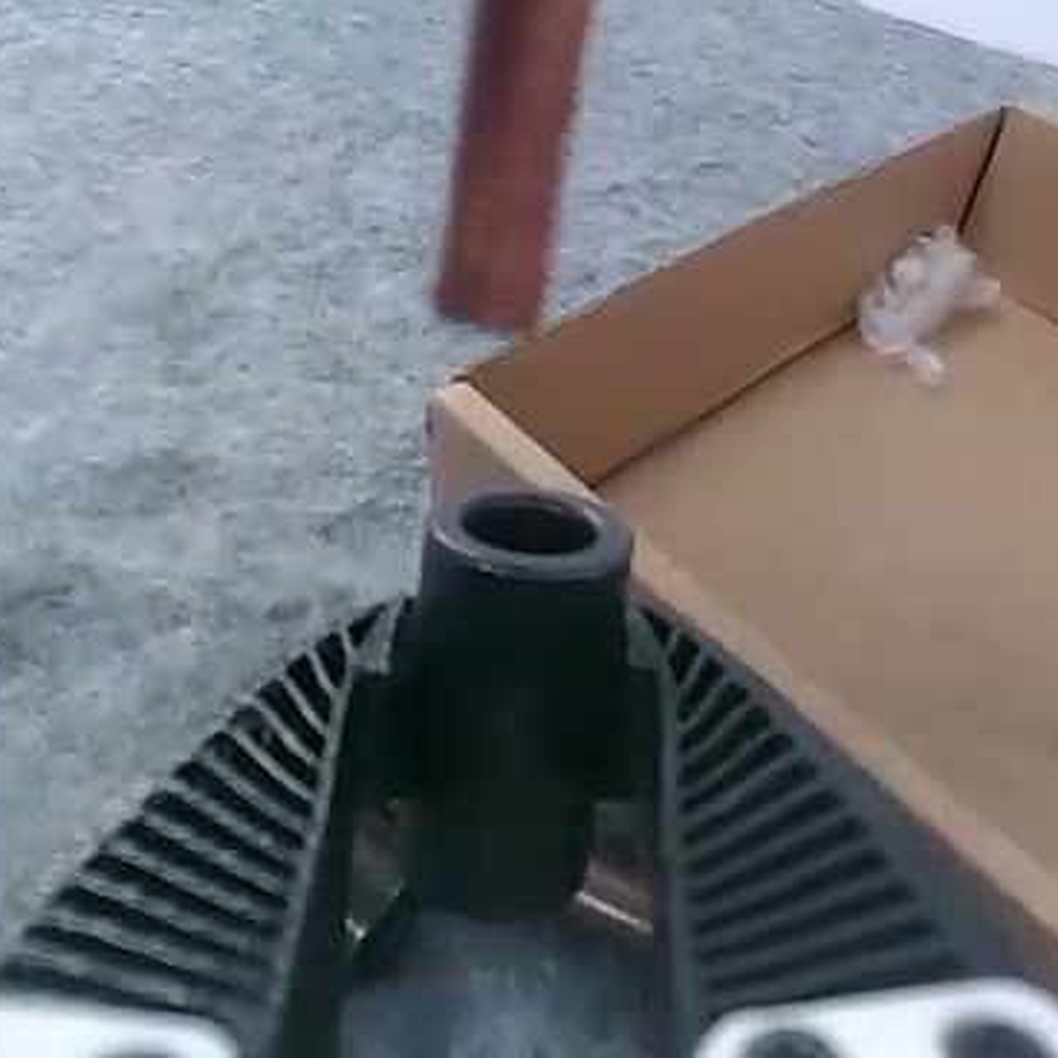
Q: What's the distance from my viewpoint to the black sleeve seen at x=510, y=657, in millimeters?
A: 112 millimeters
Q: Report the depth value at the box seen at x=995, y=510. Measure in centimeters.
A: 22.7 centimeters
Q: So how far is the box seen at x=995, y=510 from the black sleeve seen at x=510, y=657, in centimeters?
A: 13.9 centimeters
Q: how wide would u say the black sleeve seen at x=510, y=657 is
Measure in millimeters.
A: 21 millimeters
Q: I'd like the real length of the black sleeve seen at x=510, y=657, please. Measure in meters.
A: 0.039 meters
